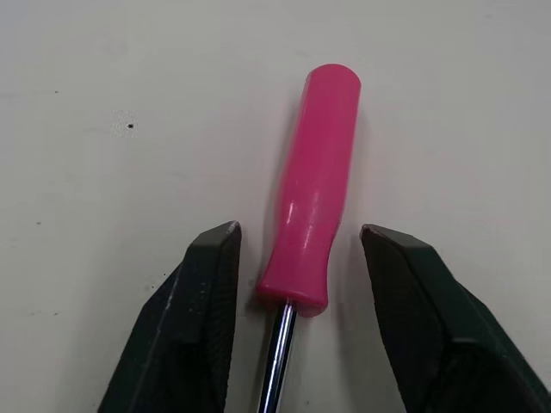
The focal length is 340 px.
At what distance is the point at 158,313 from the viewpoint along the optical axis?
0.06 m

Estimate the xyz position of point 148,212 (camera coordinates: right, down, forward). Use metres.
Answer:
(-0.040, 0.001, 0.108)

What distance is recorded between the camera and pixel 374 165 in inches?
4.83

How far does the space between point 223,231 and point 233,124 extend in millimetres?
50

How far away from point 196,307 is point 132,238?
51 millimetres

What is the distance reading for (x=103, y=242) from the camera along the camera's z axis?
103 millimetres

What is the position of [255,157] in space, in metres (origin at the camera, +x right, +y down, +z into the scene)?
(-0.007, -0.019, 0.122)

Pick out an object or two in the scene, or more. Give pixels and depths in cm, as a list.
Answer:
- pink-handled screwdriver (313, 181): 10.0 cm

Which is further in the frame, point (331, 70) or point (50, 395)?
point (331, 70)

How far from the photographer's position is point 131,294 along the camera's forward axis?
0.314 feet

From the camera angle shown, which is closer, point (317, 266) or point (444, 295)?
point (444, 295)

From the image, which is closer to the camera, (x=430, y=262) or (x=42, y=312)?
(x=430, y=262)

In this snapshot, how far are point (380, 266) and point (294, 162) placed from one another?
0.04 m

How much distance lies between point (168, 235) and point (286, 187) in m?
0.04

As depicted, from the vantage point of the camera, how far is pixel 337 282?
0.10m

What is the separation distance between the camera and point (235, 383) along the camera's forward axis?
86 mm

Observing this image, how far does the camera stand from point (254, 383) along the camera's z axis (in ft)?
0.28

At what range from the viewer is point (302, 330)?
0.308 feet
